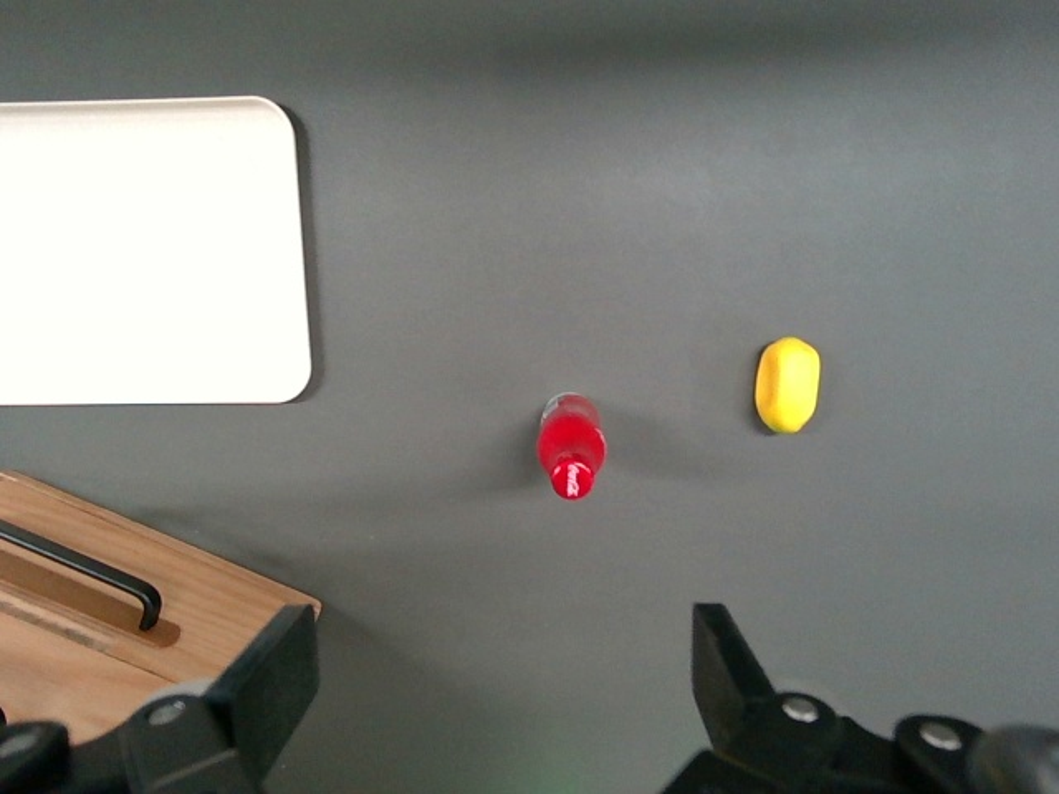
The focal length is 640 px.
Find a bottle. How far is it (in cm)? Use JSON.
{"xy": [571, 445], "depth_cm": 45.5}
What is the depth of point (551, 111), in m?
0.536
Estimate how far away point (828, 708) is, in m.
0.095
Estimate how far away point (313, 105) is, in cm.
53.7
